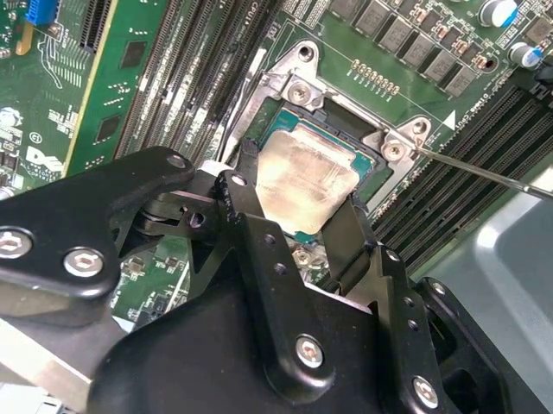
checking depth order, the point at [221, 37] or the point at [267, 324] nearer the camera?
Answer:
The point at [267, 324].
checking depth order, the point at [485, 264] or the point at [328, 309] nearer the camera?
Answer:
The point at [328, 309].
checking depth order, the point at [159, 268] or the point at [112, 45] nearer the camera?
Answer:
The point at [112, 45].
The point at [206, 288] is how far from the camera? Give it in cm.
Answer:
9.4 centimeters.
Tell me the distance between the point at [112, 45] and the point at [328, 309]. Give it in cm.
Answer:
9.6 centimeters.
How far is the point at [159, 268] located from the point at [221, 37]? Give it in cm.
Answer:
12.6 centimeters.
